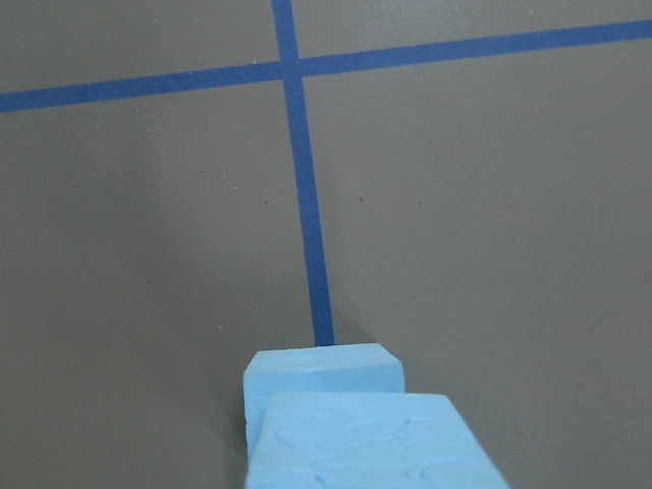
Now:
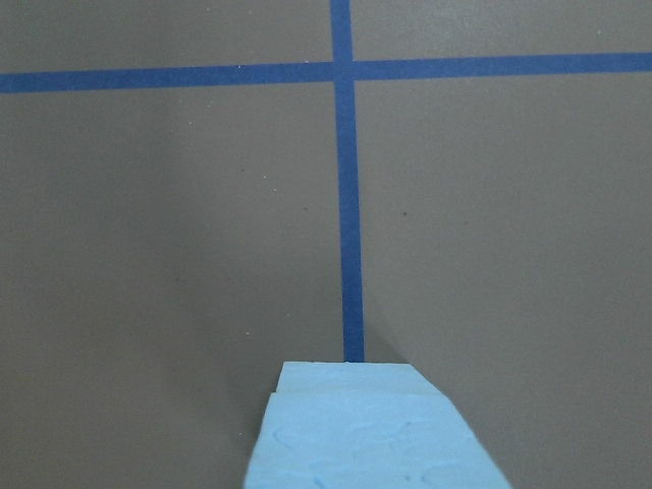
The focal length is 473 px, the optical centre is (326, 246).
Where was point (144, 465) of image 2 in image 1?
[130, 463]
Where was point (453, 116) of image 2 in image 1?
[399, 103]
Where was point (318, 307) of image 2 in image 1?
[286, 296]
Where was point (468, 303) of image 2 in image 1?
[428, 279]
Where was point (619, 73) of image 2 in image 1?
[553, 49]
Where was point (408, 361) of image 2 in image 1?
[376, 340]
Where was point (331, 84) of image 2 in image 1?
[280, 82]
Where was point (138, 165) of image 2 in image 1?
[101, 175]
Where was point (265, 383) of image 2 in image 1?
[241, 374]
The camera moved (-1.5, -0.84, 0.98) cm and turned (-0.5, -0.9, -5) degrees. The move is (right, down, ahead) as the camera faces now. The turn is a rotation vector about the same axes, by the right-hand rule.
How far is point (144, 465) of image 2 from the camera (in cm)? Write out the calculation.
Match in image 1: (130, 463)
Lens distortion: small
Corrected for the turn = (130, 463) rotated by (0.5, 0.9, 5) degrees = (122, 439)
Shift in y = 439 − 465 = -26 px
Pixels from centre = 439 − 246 = 193 px
Depth = (focal length × move down − pixels from centre × move ahead) / shift = (473 × (-0.84) − 193 × 0.98) / (-26) = (-397.32 − 189.14) / (-26) = -586.46 / (-26) = 22.6 cm
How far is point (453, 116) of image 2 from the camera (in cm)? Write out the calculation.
Match in image 1: (399, 103)
Lens distortion: small
Corrected for the turn = (399, 103) rotated by (0.5, 0.9, 5) degrees = (419, 105)
Shift in x = 419 − 453 = -34 px
Pixels from centre = 419 − 326 = 93 px
Depth = (focal length × move right − pixels from centre × move ahead) / shift = (473 × (-1.5) − 93 × 0.98) / (-34) = (-709.5 − 91.14) / (-34) = -800.64 / (-34) = 23.5 cm
